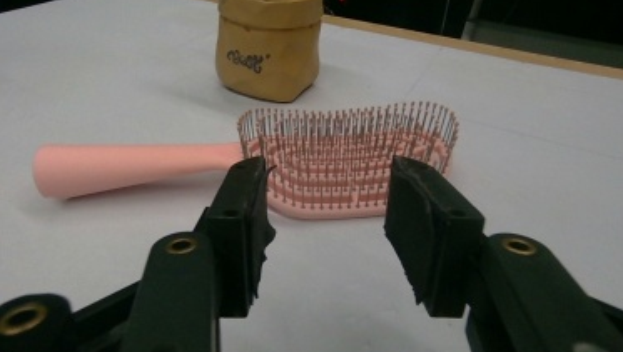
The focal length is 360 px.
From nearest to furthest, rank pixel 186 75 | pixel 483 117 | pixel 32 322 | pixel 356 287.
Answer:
pixel 32 322 → pixel 356 287 → pixel 483 117 → pixel 186 75

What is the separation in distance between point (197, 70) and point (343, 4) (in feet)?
5.036

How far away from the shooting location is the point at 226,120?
0.869ft

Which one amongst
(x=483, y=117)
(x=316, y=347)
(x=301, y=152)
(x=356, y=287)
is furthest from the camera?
(x=483, y=117)

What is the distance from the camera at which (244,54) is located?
26.6 centimetres

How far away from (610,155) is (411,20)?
4.992ft

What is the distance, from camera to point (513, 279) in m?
0.061

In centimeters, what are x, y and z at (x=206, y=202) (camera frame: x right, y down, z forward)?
(-5.8, 1.5, 19.9)

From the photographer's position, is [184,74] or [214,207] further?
[184,74]

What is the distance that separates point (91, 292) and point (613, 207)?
276 mm

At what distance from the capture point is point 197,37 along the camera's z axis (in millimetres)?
397

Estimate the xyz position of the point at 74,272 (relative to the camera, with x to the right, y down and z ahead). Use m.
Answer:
(-0.108, 0.044, 0.160)

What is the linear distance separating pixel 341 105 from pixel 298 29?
67 millimetres

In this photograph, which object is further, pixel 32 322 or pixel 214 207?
pixel 214 207

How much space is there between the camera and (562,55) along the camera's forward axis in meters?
1.486

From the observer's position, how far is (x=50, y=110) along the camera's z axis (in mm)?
267

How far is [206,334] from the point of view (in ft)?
0.167

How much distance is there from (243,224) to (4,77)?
0.358 meters

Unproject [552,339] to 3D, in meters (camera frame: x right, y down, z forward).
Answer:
(0.033, 0.022, 0.050)

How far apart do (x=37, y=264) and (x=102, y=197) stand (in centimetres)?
4.7

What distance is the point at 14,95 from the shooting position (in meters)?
0.283

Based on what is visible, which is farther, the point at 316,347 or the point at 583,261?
the point at 583,261

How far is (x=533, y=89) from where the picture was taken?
326mm
